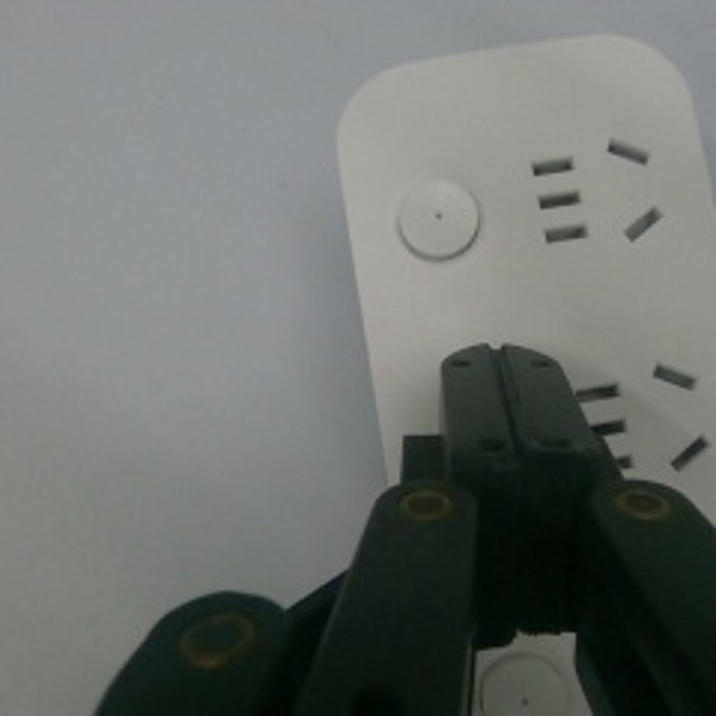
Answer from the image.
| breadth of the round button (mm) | 14 |
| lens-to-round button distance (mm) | 115 |
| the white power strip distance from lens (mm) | 116 |
